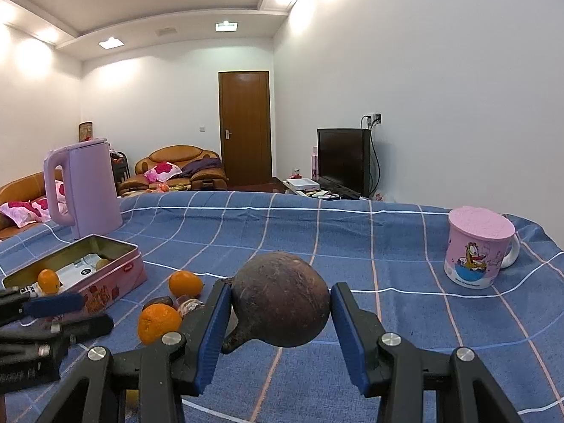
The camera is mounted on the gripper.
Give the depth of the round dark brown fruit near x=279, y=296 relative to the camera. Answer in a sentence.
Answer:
It's 10.4 centimetres away.
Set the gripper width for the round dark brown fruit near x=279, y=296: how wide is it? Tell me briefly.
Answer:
Probably around 4.3 centimetres.
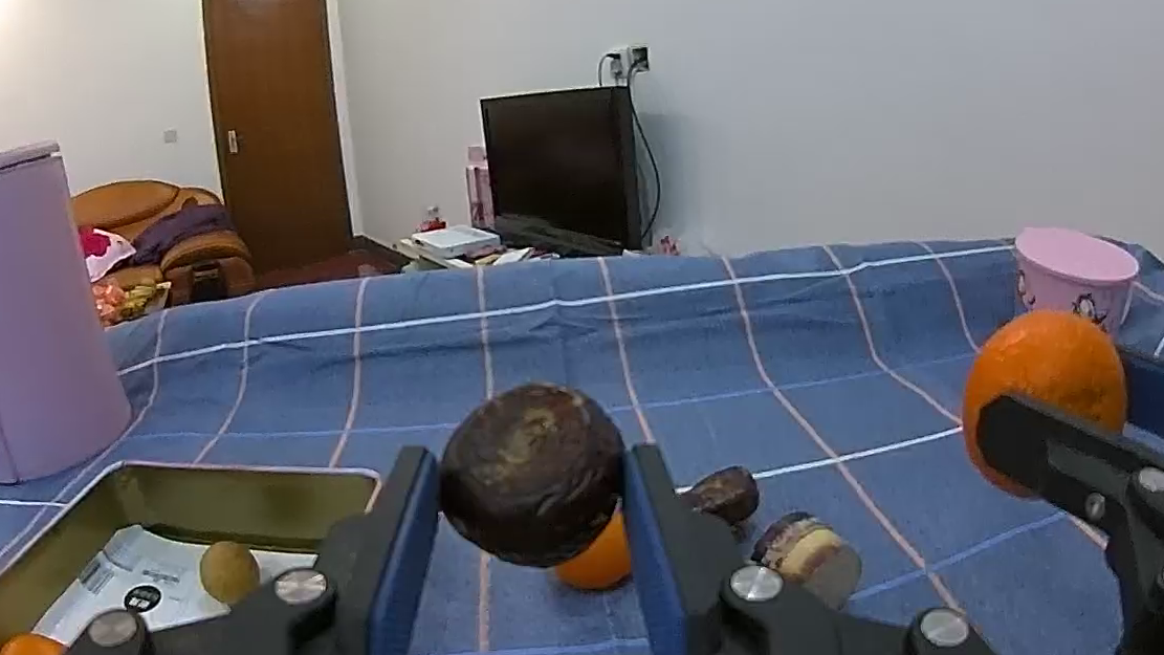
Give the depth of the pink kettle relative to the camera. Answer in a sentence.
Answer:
It's 32.4 centimetres away.
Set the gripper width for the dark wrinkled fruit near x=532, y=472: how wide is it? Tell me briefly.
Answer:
Probably around 3.5 centimetres.
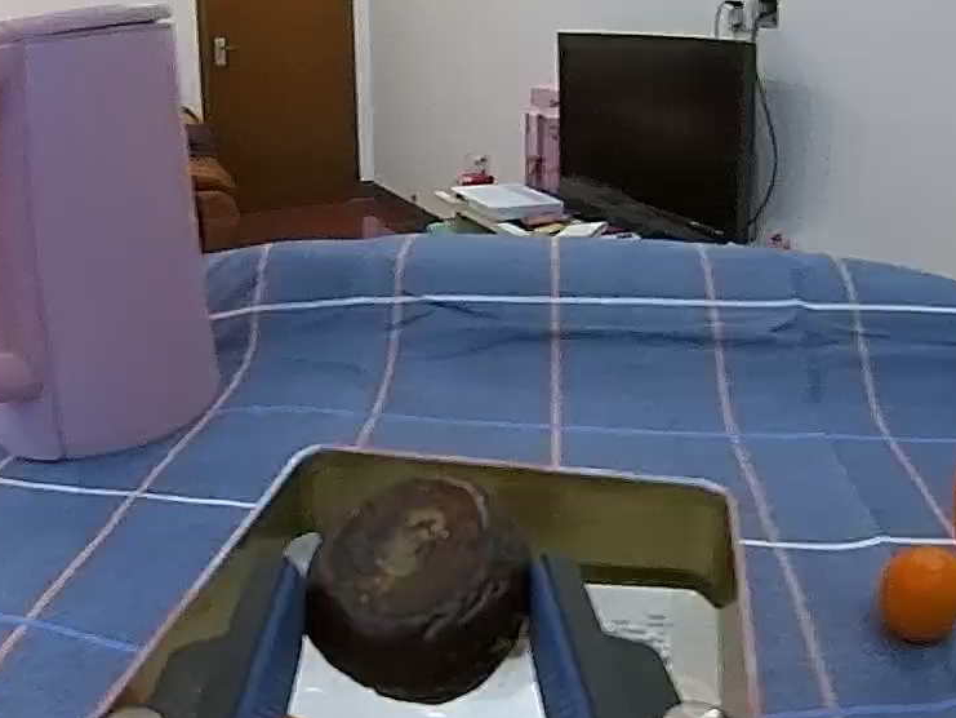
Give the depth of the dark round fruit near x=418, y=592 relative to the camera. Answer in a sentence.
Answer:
It's 11.5 centimetres away.
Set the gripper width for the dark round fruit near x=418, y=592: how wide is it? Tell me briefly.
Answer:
Probably around 3.5 centimetres.
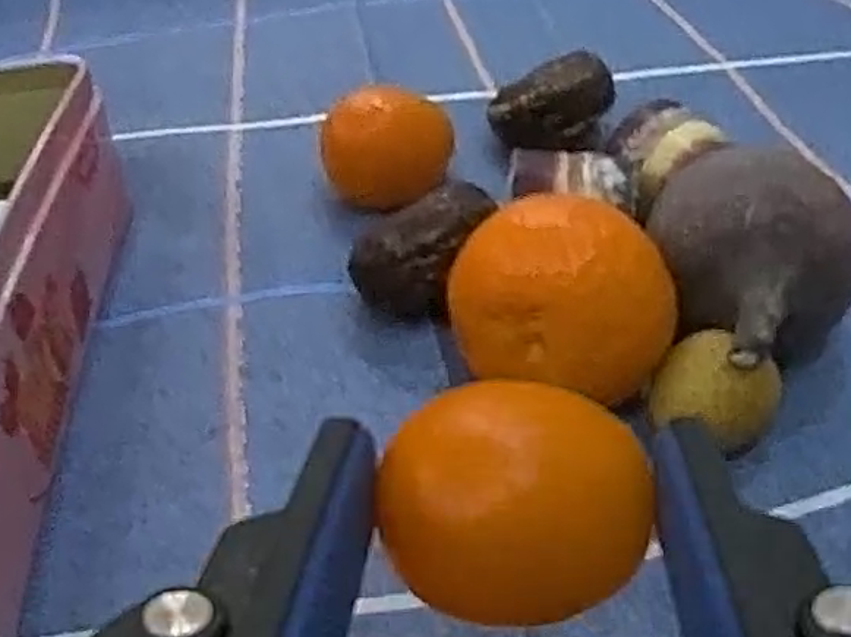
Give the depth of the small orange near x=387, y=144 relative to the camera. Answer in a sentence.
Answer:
It's 24.0 centimetres away.
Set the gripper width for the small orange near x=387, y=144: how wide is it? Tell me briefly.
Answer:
Probably around 3.6 centimetres.
